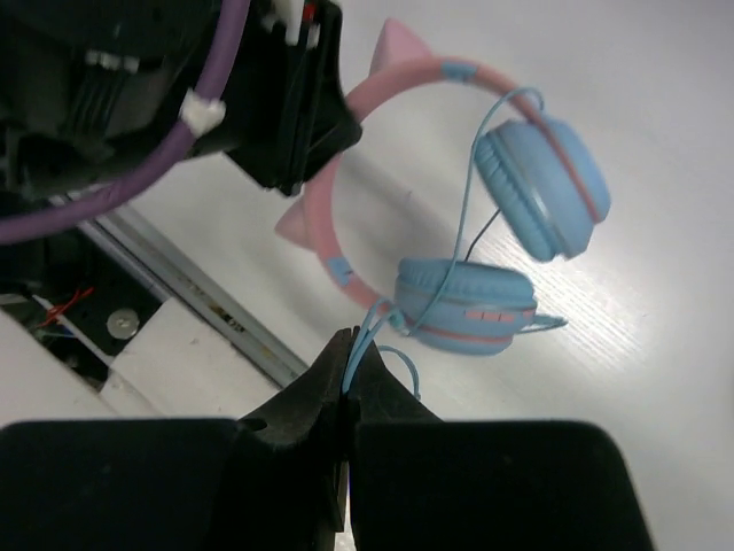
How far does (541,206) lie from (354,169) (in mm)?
243

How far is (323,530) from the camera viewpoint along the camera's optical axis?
6.9 centimetres

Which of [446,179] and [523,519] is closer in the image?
[523,519]

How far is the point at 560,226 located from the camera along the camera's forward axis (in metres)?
0.242

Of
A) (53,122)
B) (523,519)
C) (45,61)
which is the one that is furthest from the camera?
(53,122)

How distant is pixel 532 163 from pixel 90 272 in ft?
1.353

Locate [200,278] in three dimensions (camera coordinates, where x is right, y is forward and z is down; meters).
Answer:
(-0.164, 0.440, -0.001)

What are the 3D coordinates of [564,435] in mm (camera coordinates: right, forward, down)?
(14, 33, 11)

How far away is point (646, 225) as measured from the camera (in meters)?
0.431

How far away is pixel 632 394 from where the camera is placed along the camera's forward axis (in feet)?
1.357

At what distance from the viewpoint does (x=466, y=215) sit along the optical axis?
439 mm

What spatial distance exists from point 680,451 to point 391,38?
1.402 ft

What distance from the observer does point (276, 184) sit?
0.248m

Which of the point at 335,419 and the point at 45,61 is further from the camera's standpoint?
the point at 45,61

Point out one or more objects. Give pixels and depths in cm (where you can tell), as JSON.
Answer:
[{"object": "metal rail", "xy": [185, 281], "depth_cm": 44.2}, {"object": "thin light-blue cable", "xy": [462, 219]}, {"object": "headphones", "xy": [465, 303], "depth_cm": 26.0}]

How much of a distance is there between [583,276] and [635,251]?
0.056 meters

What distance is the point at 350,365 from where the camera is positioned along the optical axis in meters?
0.108

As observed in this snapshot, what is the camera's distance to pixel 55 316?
0.435 meters
